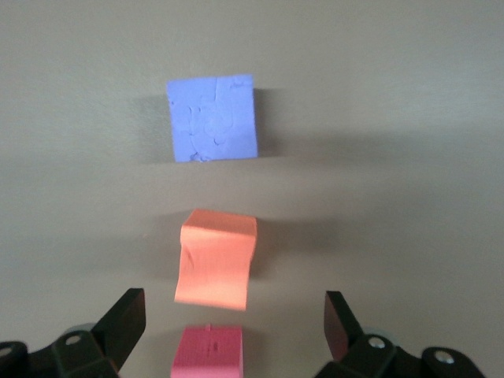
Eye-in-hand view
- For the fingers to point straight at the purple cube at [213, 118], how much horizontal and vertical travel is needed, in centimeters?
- Left by 2.0 centimeters / up by 11.0 centimeters.
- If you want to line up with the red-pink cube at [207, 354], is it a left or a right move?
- Left.
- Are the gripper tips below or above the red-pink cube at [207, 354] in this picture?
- Above.
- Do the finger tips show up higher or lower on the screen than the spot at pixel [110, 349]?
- Higher.
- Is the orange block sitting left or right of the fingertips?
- Left.
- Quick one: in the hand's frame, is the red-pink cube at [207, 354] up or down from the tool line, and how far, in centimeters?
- Down by 9.7 centimeters.
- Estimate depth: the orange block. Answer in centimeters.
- 24.0 centimeters.
